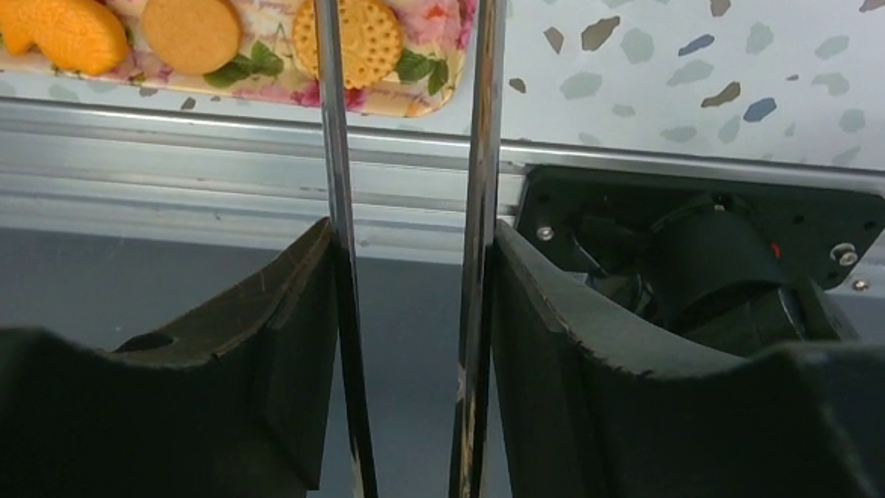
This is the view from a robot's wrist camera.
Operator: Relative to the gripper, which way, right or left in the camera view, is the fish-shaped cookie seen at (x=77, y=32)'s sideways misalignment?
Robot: Left.
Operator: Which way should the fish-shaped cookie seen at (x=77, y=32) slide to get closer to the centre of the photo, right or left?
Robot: Right.
